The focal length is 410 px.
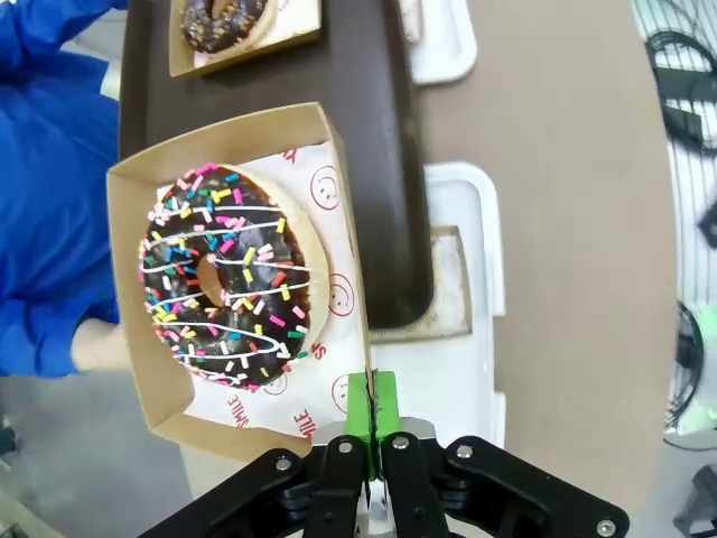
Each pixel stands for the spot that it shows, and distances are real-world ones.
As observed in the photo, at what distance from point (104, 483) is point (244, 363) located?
9.178 ft

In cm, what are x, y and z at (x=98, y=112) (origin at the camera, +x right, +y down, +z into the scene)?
(-38.0, -23.6, 47.2)

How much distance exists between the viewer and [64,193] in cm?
40.2

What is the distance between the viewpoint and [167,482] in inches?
72.85

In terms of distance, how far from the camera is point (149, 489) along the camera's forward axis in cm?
190.2

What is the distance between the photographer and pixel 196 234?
0.543 ft

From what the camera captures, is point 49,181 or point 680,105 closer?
point 49,181

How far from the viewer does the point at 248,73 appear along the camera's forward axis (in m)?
0.315

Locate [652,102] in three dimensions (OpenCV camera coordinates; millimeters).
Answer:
(387, -227, 399)

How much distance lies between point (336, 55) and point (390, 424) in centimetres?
28.6

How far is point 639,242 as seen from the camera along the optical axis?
427 mm

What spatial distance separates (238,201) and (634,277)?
1.590ft

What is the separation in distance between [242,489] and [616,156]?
52.8cm

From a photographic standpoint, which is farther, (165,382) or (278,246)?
(165,382)

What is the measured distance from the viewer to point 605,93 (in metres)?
0.417

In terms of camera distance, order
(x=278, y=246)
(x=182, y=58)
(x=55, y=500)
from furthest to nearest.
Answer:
(x=55, y=500) > (x=182, y=58) > (x=278, y=246)

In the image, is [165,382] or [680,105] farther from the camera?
[680,105]

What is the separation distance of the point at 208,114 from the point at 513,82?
366 mm

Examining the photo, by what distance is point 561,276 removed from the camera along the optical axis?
45.8cm

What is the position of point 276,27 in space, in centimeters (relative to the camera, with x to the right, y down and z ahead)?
(-6.8, -20.5, 28.8)

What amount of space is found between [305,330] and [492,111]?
0.414m

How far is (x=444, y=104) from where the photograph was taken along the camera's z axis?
47.5 centimetres

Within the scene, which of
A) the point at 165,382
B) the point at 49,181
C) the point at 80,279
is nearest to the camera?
the point at 165,382
